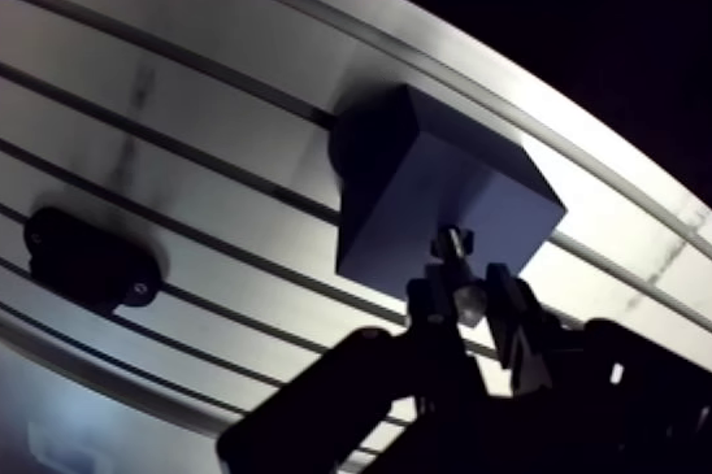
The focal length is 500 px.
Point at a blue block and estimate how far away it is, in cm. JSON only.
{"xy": [434, 173], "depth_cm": 19.2}
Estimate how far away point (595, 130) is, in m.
0.255
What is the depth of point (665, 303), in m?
0.334
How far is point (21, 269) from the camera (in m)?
0.303
